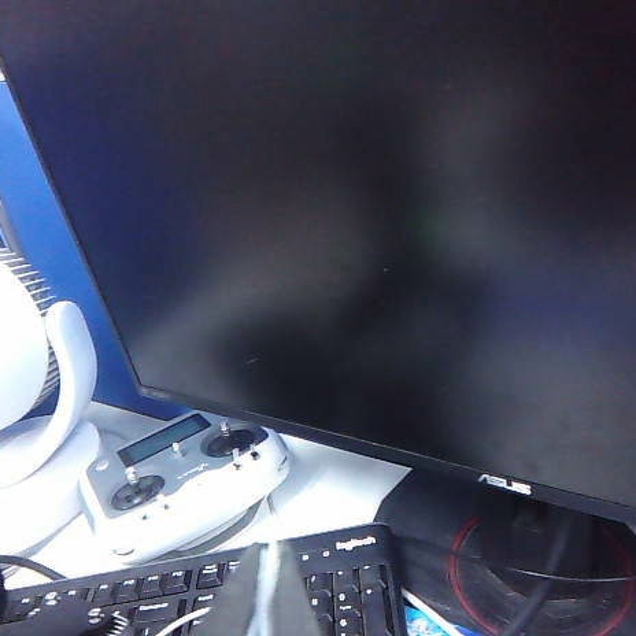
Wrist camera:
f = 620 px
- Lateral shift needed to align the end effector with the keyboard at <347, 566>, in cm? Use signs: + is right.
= 2.0
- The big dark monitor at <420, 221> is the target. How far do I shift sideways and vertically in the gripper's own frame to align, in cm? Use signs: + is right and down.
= 4.8, 3.6
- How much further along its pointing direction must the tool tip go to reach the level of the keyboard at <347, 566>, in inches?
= 8.8
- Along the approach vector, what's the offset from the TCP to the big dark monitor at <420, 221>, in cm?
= 20.5
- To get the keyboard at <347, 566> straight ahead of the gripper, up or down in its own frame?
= down
